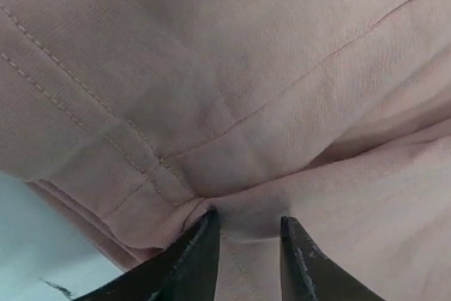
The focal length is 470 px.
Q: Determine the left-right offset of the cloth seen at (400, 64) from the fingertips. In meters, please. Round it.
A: 0.05 meters to the right
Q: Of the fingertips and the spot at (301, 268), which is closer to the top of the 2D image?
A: the fingertips
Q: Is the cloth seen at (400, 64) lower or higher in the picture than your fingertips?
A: higher
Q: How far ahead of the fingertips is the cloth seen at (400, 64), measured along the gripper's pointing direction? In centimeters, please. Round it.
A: around 4 centimeters
